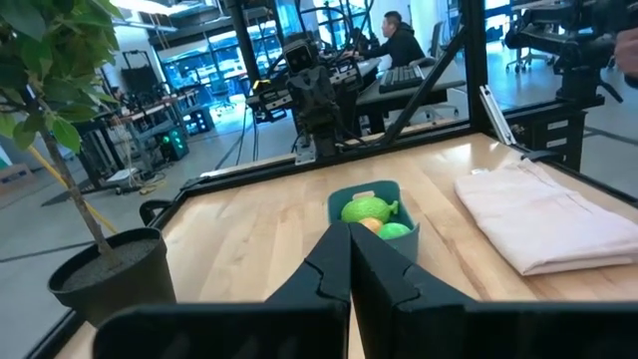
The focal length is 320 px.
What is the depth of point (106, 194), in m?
3.862
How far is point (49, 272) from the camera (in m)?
2.432
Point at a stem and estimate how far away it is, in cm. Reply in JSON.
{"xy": [105, 248], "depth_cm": 36.8}
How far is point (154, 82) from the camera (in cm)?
456.7
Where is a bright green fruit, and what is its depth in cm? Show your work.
Pixel: (366, 207)
Edge pixels: (343, 208), (397, 210)
Apparent size = sqrt((397 - 343)^2 + (210 - 208)^2) = 54 px
Physical size ≈ 7.7 cm
Depth = focal length * physical size / apparent size = 320 * 7.7 / 54 = 45.6 cm
